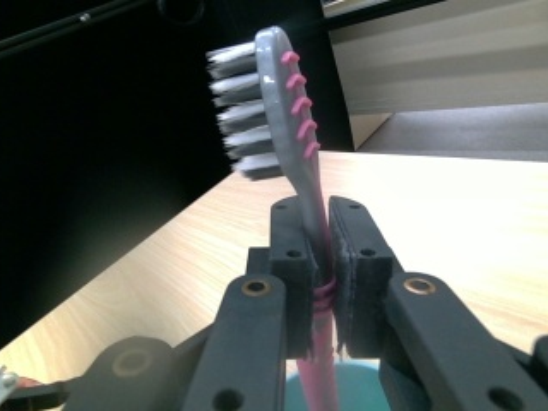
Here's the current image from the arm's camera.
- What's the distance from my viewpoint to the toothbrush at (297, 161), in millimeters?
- Around 76 millimeters.
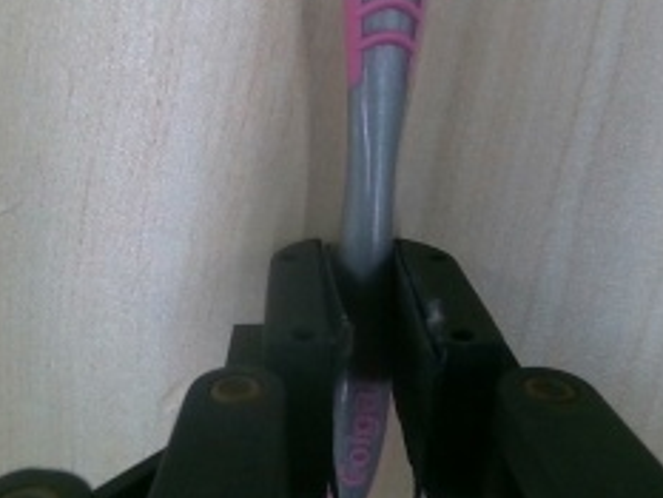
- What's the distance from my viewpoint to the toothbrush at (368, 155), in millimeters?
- Around 87 millimeters.
